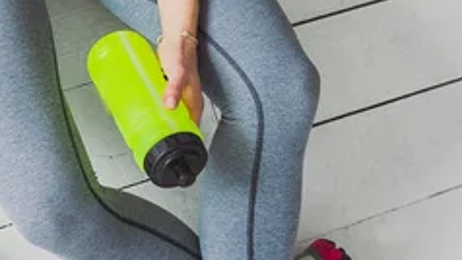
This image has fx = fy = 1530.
The green water bottle located at (146, 109) appears at a camera distance of 160 centimeters.
The actual distance between the green water bottle located at (146, 109) and the spot at pixel (239, 121) is close to 12 centimeters.
As for the spot at pixel (396, 226) and the spot at pixel (239, 121), the farther away is the spot at pixel (396, 226).
The depth of the spot at pixel (445, 171) is 198 centimeters.
Along the camera's viewing axis, the spot at pixel (422, 185) is 197 centimeters out.
